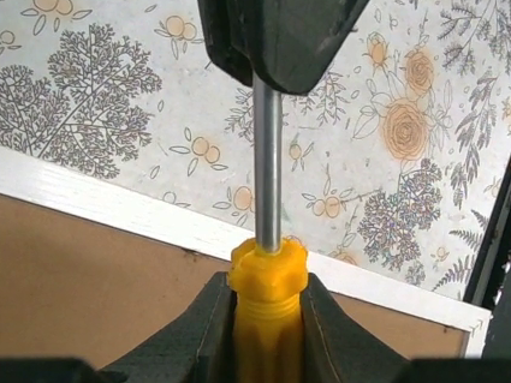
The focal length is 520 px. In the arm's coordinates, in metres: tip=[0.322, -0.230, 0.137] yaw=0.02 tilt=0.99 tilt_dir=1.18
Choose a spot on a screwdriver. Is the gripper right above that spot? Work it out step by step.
Screwdriver: at (269, 258)
Going straight down, the gripper lands at: (158, 254)
Error right in the image ≈ -0.022 m (as if seen from straight overhead; perspective puts the point's pixel right of the landing spot)
Error up in the image ≈ 0.009 m
Image right, in the arm's axes = (cos(yaw), sin(yaw)) = (cos(0.02), sin(0.02)) = (1.000, 0.020)
Image up, in the arm's axes = (-sin(yaw), cos(yaw)) = (-0.020, 1.000)
Move = error right × image right + error up × image up = -0.022 × (1.000, 0.020) + 0.009 × (-0.020, 1.000) = (-0.022, 0.009) m
Target = tip + move = (0.322, -0.230) + (-0.022, 0.009) = (0.300, -0.221) m
Distance to move = √((-0.022)² + 0.009²) = 0.024 m
Lined up (within 0.02 m)? 0.024 ≥ 0.02, so no
